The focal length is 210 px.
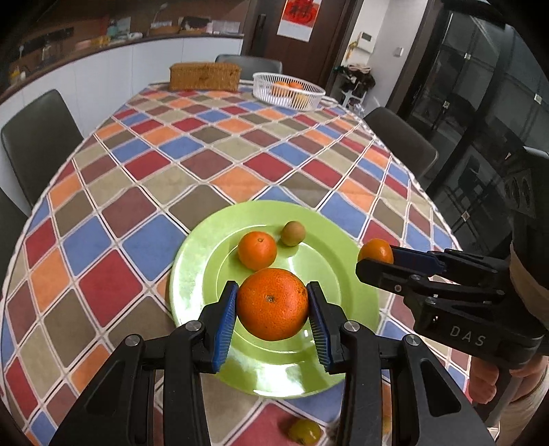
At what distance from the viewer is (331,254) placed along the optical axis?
250 mm

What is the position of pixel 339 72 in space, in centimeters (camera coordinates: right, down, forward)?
(66.3, -157.6, 155.3)

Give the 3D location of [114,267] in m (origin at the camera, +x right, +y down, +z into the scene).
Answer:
(-0.177, 0.038, 0.186)

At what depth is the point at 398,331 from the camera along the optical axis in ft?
0.69

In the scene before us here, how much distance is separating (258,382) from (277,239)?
0.16 metres

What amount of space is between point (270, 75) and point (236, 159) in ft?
1.88

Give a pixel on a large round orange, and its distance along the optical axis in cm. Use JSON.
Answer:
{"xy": [273, 304], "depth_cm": 9.7}

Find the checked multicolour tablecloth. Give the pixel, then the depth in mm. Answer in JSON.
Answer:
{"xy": [192, 165], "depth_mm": 317}

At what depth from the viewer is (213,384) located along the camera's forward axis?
146mm

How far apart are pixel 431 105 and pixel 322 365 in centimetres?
187.6

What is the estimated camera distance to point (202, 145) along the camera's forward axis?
360mm

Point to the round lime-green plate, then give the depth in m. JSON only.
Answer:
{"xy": [192, 268], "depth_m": 0.194}

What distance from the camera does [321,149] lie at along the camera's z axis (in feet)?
1.47

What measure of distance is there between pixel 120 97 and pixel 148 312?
1.72 m

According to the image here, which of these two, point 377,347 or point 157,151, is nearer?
point 377,347

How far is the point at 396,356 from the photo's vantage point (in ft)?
0.20

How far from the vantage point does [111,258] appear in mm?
191

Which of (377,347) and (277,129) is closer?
(377,347)

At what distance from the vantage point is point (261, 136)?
425 mm

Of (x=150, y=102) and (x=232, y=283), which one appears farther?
(x=150, y=102)
